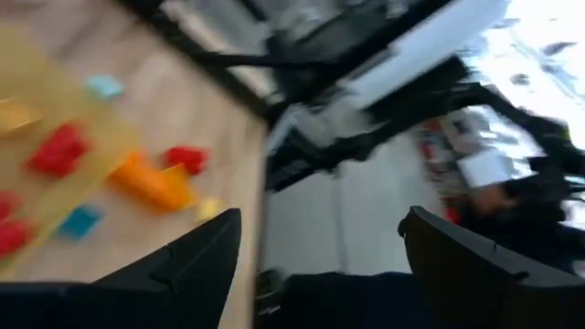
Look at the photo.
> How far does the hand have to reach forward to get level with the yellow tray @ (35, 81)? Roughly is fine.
Roughly 11 in.
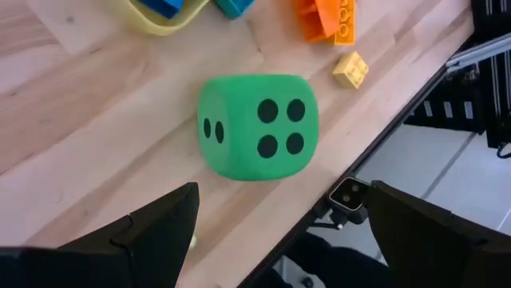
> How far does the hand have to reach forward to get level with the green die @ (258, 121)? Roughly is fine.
Roughly 3 in.
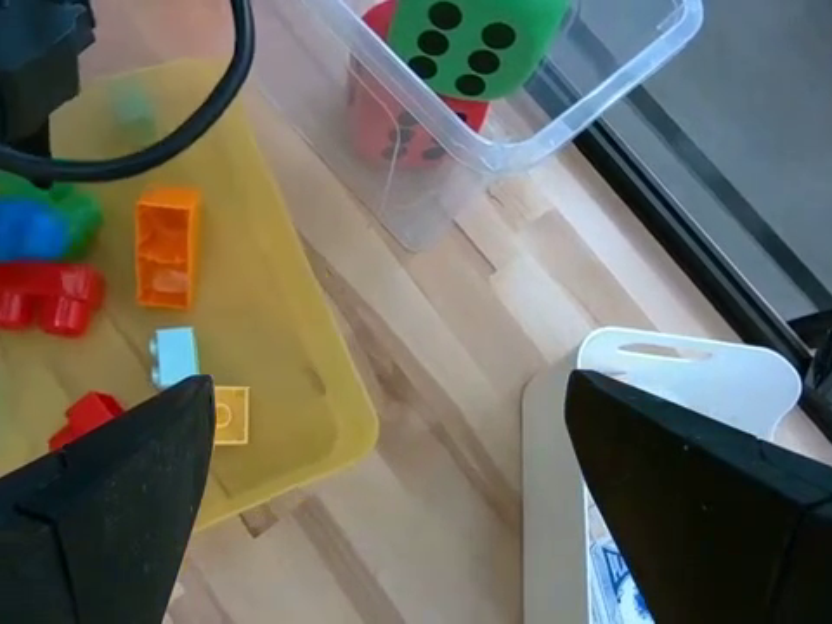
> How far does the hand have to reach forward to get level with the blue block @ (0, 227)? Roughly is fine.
Roughly 8 in.
